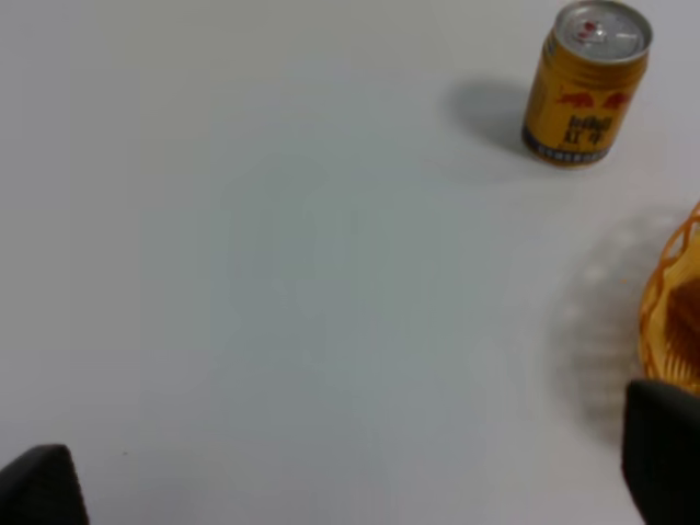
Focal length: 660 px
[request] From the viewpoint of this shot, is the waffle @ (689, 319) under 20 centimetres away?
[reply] no
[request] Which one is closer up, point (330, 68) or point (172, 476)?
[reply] point (172, 476)
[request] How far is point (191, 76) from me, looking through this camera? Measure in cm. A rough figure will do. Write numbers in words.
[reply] fifty-one centimetres
